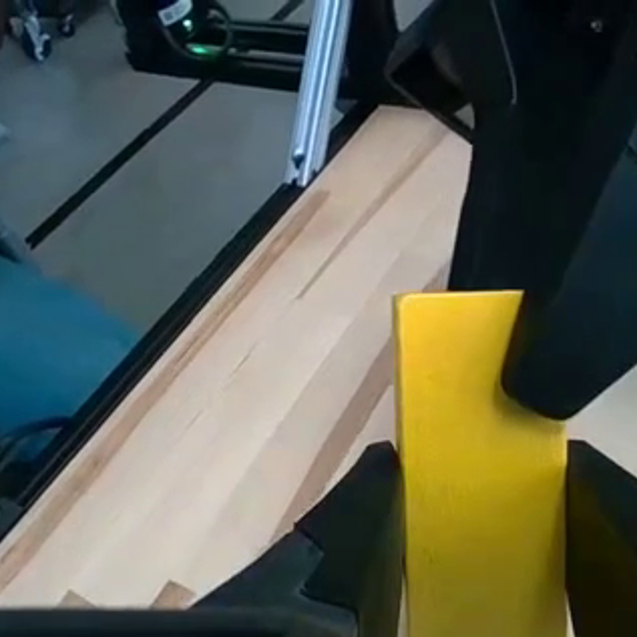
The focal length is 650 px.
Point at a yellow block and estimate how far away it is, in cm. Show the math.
Location: (481, 451)
Endpoints: (406, 510), (560, 506)
Size in the image = √((560 − 406)² + (510 − 506)²) = 154 px
True size ≈ 2.3 cm
Depth = focal length × true size ÷ size in the image = 650 × 2.3 ÷ 154 = 9.7 cm
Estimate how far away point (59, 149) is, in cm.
227.9
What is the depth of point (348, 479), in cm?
9.1
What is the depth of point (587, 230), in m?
0.087
